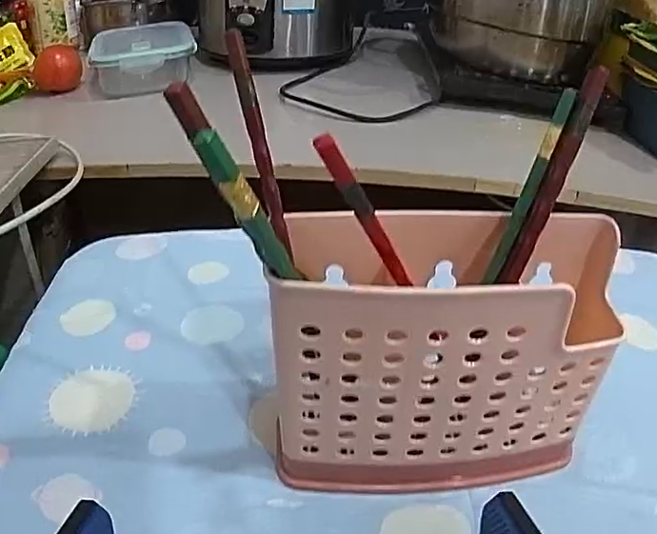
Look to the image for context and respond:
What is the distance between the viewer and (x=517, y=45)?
0.717 meters

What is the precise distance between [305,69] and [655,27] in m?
0.520

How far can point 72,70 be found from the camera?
775 millimetres

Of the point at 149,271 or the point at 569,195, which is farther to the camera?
the point at 569,195

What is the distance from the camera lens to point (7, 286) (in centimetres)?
64.4

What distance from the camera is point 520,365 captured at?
0.273m

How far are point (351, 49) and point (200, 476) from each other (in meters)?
0.754

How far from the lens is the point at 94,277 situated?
49.0 centimetres

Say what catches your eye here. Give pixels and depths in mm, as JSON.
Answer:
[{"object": "pink perforated utensil holder", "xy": [426, 374], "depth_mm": 270}]

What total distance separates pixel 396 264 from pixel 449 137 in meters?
0.456

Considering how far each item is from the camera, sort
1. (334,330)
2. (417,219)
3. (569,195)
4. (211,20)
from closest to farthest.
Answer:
(334,330) → (417,219) → (569,195) → (211,20)

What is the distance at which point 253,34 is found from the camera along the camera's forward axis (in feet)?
2.584

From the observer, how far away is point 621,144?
730 millimetres

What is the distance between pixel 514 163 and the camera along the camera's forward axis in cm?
62.7

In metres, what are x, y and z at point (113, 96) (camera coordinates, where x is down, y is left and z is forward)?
(-0.244, 0.292, 0.753)

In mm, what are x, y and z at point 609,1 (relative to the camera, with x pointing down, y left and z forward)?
(-386, -397, 701)

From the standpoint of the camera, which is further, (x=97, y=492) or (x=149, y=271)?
(x=149, y=271)

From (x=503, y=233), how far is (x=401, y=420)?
0.108 m
